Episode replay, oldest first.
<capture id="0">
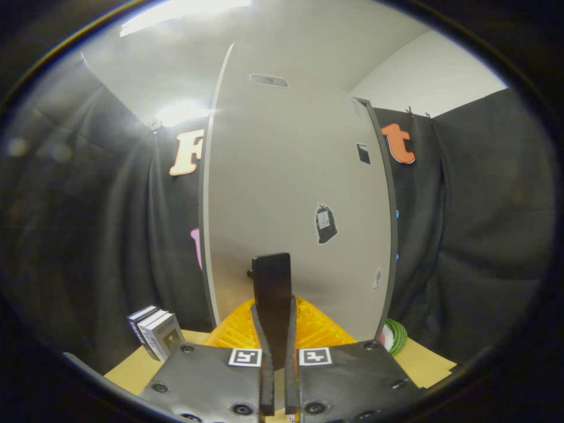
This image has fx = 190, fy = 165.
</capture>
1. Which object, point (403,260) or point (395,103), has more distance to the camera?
point (395,103)
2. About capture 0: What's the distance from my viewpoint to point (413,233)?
79.5 cm
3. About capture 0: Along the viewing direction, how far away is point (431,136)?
78.9 cm
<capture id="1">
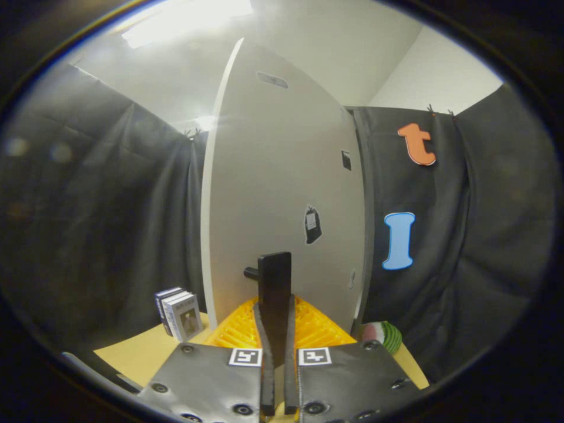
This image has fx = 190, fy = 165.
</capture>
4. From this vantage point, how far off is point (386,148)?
81.5 cm
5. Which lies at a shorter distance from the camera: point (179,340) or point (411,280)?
point (179,340)
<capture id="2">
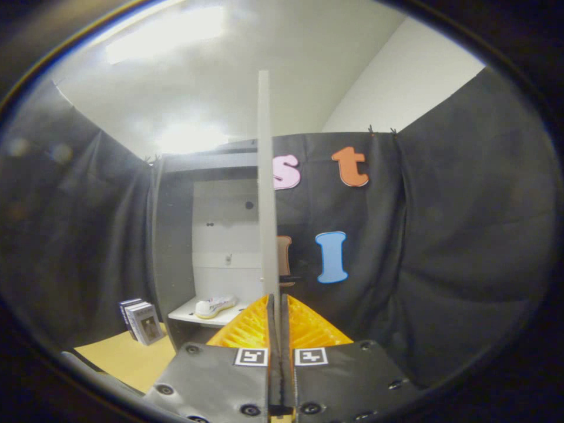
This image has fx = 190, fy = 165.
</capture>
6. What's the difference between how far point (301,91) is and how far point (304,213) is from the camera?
66.7 cm
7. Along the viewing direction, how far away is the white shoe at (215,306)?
51.5 cm
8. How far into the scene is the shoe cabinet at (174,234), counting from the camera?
60.8 cm
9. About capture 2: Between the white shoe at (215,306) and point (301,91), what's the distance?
221.2 cm
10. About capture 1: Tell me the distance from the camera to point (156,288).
75.7 cm
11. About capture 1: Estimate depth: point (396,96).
128.2 cm
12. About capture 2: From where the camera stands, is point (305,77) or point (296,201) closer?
point (296,201)
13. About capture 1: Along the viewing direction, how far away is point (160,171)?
88.0 cm
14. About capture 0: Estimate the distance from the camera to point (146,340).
36.7 cm
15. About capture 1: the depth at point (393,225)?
79.3 cm
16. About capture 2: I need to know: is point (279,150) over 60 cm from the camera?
yes
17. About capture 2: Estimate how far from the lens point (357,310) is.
86.4 cm
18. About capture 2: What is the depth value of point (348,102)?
165.1 cm
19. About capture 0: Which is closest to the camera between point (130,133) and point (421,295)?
point (130,133)
